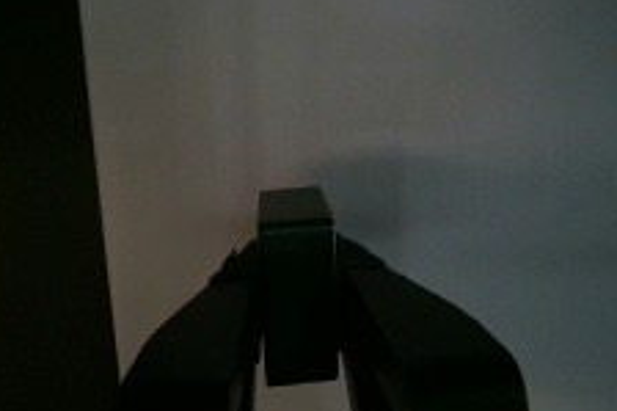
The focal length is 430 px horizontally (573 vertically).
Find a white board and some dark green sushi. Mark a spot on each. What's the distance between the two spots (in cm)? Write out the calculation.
White board: pixel (428, 23), depth ≈ 15.1 cm
Dark green sushi: pixel (301, 277), depth ≈ 10.7 cm
Gap in the image plane ≈ 7.8 cm
Depth gap = 15.1 - 10.7 = 4.4 cm
Straight-line distance = √(gap in the image plane² + depth gap²) = √(7.8² + 4.4²) = 9.0 cm
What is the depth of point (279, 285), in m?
0.107
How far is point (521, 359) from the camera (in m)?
0.169
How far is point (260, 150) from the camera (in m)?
0.165
